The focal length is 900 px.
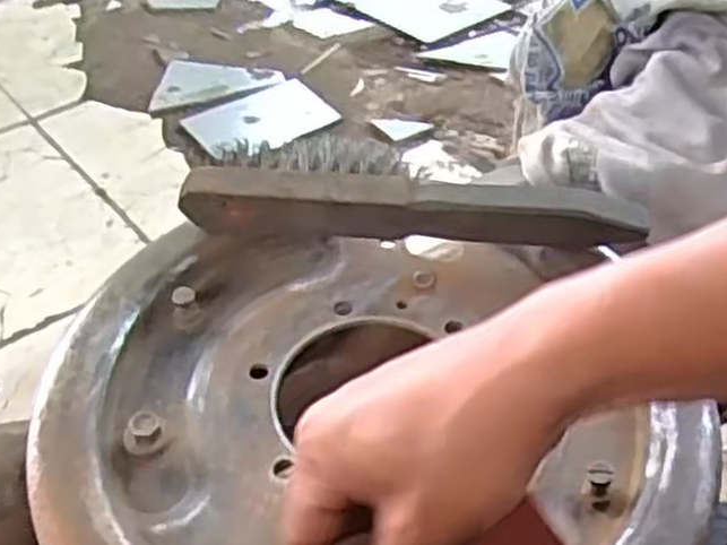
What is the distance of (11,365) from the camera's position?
906 millimetres

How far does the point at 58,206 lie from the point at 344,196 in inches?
28.00

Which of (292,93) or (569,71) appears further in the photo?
(292,93)

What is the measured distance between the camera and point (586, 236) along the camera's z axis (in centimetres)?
46.2

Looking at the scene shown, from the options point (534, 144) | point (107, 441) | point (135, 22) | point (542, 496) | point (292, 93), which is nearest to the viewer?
point (542, 496)

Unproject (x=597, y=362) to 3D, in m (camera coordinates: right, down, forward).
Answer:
(0.074, 0.029, 0.285)

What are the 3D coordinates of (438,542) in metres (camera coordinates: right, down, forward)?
(0.024, 0.088, 0.295)

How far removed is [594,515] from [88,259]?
0.756m

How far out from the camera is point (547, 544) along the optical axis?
0.327 metres

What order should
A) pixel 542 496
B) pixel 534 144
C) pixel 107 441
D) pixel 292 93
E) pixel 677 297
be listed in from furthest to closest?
pixel 292 93, pixel 534 144, pixel 107 441, pixel 542 496, pixel 677 297

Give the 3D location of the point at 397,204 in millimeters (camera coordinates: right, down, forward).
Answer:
(17, -34, 454)

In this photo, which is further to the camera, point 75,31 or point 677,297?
point 75,31

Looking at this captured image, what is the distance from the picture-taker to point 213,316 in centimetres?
45.5

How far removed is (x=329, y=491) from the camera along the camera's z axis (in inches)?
12.35

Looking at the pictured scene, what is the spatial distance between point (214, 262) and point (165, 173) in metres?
0.677

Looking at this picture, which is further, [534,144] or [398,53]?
[398,53]

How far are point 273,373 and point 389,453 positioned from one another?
0.143 metres

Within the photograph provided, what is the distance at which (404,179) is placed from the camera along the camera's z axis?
0.457 meters

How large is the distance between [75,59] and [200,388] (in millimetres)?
1010

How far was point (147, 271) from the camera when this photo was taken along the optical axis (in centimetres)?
45.4

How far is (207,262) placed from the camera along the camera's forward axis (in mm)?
474

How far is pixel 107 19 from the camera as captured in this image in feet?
4.544

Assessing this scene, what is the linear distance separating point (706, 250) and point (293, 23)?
122.4cm
